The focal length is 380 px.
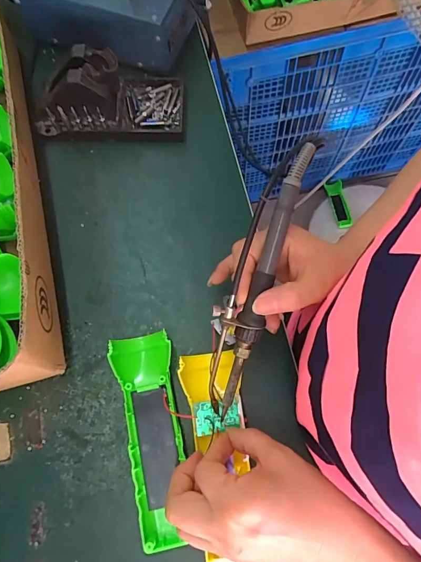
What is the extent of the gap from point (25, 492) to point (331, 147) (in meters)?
0.995

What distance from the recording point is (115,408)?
331 mm

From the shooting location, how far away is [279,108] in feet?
2.711

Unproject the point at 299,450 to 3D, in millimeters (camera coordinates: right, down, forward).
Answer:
(75, 142, 319)

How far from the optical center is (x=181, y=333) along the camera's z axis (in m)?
0.351

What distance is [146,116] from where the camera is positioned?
0.412 metres

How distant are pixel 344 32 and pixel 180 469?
764 mm

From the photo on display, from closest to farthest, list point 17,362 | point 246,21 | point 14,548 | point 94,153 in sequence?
point 17,362 < point 14,548 < point 94,153 < point 246,21

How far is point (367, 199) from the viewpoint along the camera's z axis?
1146 millimetres

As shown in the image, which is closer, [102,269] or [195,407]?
[195,407]

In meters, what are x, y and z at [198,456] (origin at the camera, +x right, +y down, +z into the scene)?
(-0.009, 0.128, 0.276)

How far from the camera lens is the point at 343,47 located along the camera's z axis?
71.0 cm

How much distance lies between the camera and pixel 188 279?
1.210 ft

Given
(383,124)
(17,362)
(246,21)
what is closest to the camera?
(17,362)

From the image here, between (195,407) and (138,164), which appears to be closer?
(195,407)

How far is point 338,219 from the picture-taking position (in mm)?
1125

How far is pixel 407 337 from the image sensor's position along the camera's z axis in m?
0.155

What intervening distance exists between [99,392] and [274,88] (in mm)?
692

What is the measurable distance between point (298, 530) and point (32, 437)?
22.7 centimetres

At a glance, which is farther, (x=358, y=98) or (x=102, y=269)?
(x=358, y=98)

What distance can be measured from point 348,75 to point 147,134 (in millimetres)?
585

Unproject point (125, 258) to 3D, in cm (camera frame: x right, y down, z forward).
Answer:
(-8.4, -2.2, 37.3)

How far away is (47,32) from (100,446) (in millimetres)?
453
